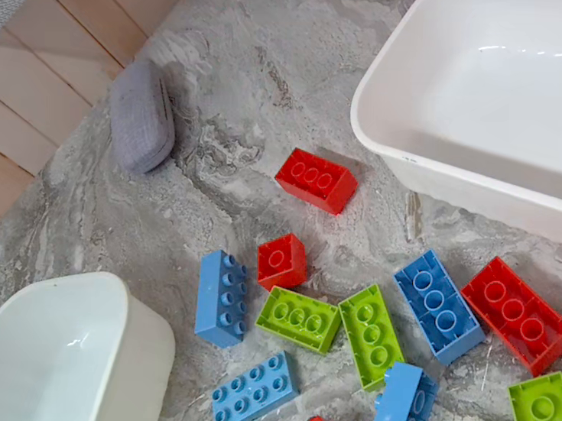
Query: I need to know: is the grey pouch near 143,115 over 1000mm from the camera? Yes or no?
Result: no
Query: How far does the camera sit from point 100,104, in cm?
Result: 73.9cm
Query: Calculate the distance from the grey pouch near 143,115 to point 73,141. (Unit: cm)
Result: 17.2cm
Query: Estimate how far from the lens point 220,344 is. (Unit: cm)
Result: 40.9cm
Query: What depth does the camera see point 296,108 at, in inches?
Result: 20.4in
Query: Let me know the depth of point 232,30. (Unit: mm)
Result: 660mm
